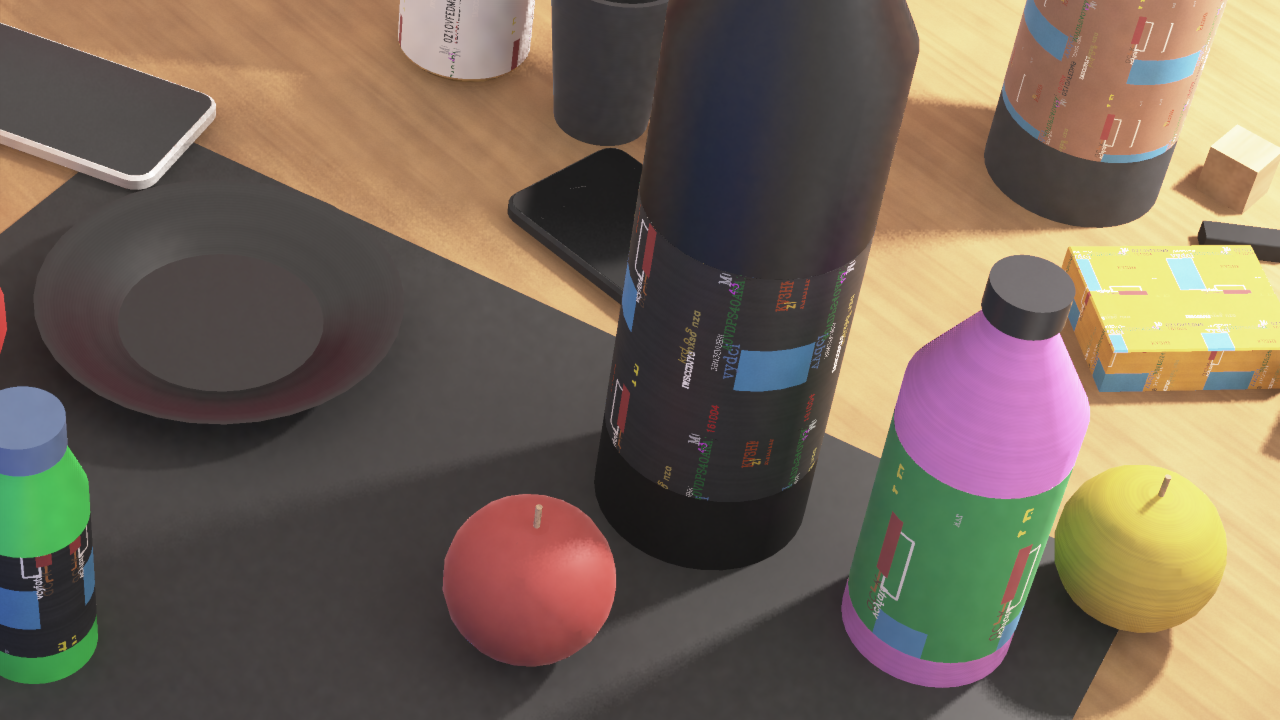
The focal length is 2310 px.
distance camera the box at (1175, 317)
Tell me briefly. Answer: Roughly 1.031 meters from the viewpoint.
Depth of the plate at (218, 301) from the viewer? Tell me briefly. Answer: Maybe 0.993 meters.
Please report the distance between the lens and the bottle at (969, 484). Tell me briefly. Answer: 0.815 meters or so.
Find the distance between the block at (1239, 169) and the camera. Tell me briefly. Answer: Estimated at 1.122 meters.
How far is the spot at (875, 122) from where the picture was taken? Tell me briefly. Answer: The spot at (875, 122) sits about 0.780 meters away.
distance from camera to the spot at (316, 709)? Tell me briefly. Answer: About 0.847 meters.
